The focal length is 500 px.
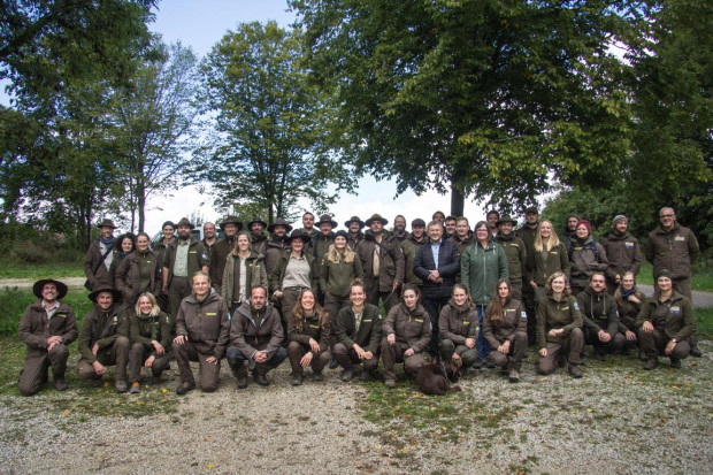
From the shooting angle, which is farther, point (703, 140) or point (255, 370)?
point (703, 140)

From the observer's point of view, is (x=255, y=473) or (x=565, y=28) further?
(x=565, y=28)

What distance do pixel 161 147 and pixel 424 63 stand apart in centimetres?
2119

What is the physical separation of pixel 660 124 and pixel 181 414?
45.7ft

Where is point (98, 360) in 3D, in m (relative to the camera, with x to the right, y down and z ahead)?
(-3.28, 1.56, 6.32)

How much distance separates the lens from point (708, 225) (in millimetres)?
22797

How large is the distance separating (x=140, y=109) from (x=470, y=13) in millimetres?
21978

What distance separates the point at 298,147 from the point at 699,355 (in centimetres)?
2204

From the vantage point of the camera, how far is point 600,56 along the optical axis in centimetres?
1242

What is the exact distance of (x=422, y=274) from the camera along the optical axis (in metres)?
7.34

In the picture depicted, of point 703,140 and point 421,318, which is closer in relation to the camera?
point 421,318

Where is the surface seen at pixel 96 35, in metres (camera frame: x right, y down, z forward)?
(-5.19, -4.03, 9.90)

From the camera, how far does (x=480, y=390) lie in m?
5.91

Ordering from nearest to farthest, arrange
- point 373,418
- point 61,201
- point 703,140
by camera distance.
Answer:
point 373,418
point 703,140
point 61,201

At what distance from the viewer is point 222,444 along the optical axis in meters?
4.40

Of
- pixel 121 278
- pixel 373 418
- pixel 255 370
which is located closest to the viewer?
pixel 373 418

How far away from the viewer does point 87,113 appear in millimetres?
24891

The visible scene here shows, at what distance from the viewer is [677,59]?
45.5 ft

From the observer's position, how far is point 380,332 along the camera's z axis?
6543 mm

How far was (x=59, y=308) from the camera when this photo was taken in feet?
21.2

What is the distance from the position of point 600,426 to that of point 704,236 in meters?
25.1

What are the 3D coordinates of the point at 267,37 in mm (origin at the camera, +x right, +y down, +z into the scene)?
(-4674, -10493, 26062)

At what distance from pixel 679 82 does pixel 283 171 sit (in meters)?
18.9
